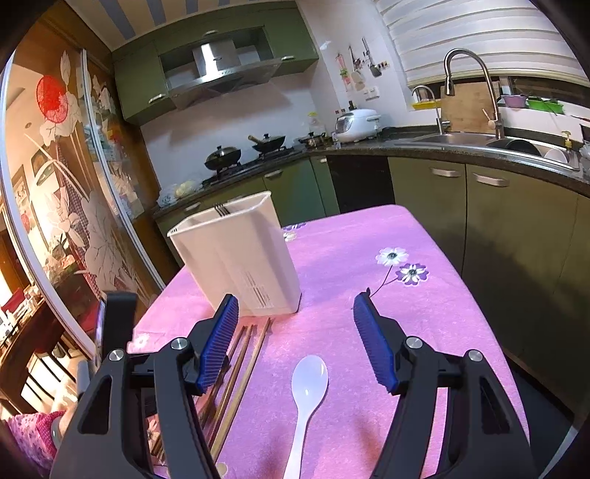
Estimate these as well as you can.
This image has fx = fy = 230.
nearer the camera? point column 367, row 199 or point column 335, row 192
point column 367, row 199

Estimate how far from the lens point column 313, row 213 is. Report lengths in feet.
6.2ft

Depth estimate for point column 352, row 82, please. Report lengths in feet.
4.9ft

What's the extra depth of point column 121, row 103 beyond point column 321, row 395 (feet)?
3.3ft

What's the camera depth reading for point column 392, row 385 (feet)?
0.2ft

